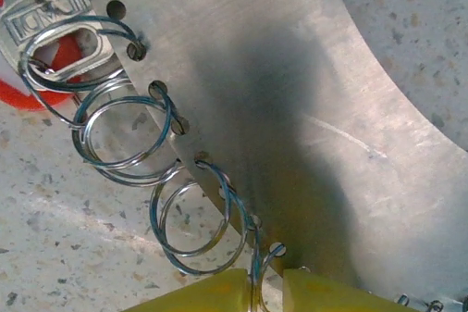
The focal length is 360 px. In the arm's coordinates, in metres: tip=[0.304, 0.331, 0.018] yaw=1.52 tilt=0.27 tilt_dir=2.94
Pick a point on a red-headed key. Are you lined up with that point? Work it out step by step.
Red-headed key: at (5, 93)
Going straight down, the gripper lands at: (265, 280)
Offset right in the image ≈ -0.060 m
Offset up in the image ≈ 0.049 m
Image right, in the arm's axes = (cos(yaw), sin(yaw)) = (cos(1.52), sin(1.52)) = (0.051, 0.999)
Image up, in the arm's axes = (-sin(yaw), cos(yaw)) = (-0.999, 0.051)
Move = offset right × image right + offset up × image up = -0.060 × (0.051, 0.999) + 0.049 × (-0.999, 0.051) = (-0.052, -0.057) m
Target = tip + move = (0.304, 0.331) + (-0.052, -0.057) = (0.252, 0.274) m
Distance to move = √((-0.052)² + (-0.057)²) = 0.077 m
Lined up (within 0.02 m)? 0.077 ≥ 0.02, so no
